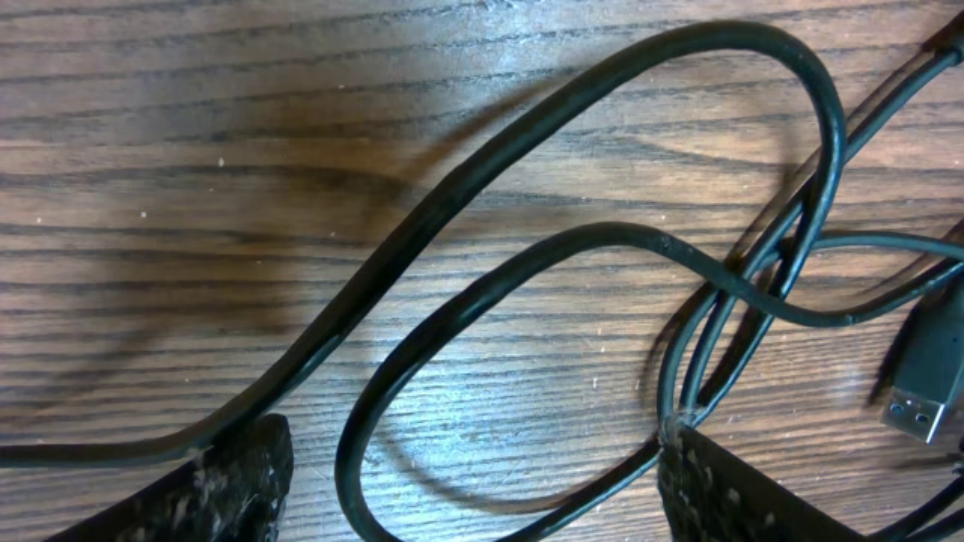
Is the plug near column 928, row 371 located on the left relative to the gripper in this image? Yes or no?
no
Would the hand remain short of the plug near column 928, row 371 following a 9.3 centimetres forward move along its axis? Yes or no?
no
